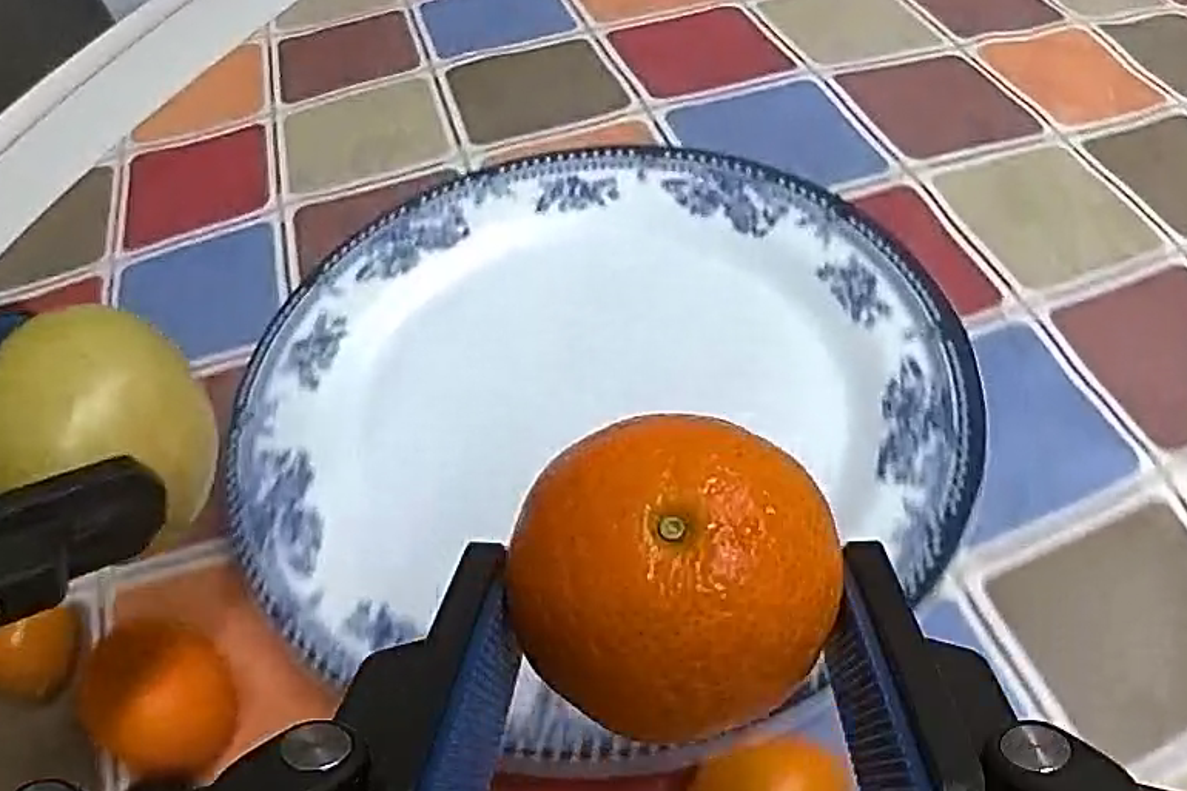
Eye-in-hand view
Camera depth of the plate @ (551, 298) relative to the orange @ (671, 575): farther.
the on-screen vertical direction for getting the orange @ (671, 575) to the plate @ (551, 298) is up
